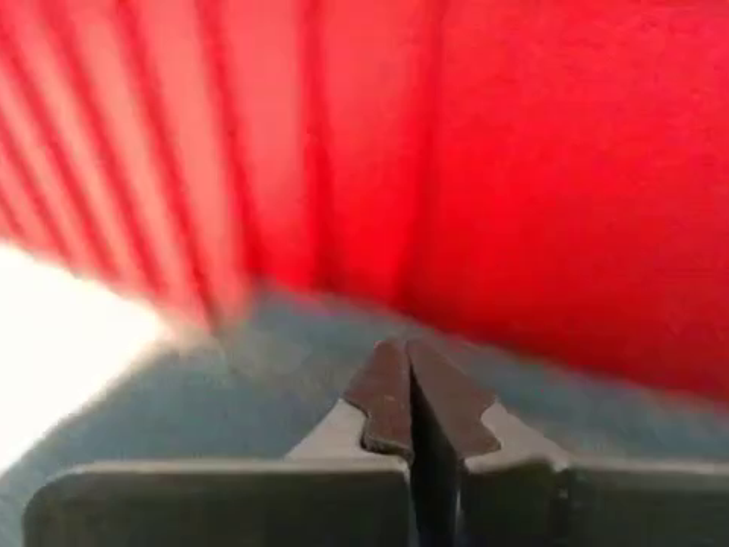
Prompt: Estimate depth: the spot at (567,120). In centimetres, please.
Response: 11.5 centimetres

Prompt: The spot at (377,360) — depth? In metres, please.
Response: 0.091 metres

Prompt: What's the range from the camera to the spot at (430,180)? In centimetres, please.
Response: 13.9 centimetres

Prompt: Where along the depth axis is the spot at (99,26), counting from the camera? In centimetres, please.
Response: 15.0 centimetres

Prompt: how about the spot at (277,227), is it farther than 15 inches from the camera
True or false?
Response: false

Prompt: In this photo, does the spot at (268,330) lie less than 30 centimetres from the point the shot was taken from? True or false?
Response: true

